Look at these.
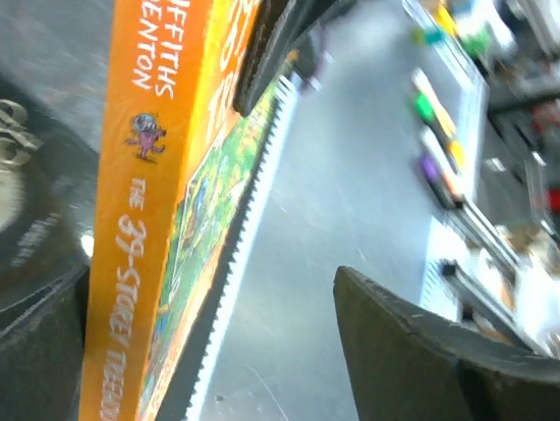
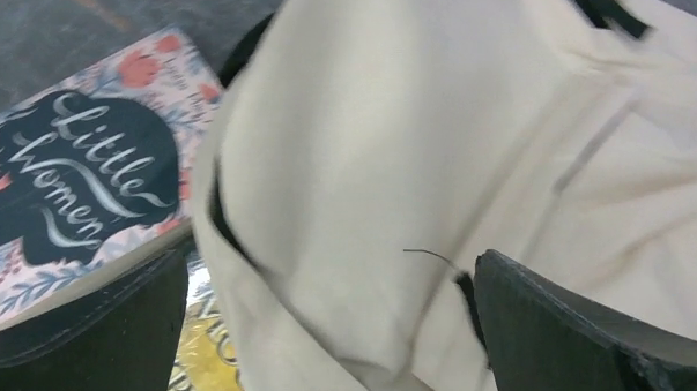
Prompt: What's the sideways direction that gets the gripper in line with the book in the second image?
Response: Left

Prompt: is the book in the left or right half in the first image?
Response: Left

